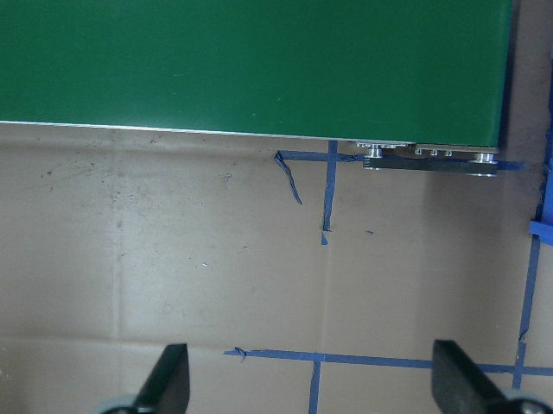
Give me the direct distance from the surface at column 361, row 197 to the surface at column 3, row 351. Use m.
They're about 0.485 m apart.
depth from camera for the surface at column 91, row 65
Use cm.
Depth: 38.9 cm.
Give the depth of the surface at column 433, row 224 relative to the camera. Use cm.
The surface at column 433, row 224 sits about 46.2 cm away.
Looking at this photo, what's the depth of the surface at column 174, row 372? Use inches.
It's about 5.0 in away.
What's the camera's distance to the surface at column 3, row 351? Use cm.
50.3 cm.
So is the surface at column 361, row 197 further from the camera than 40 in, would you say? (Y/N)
N.
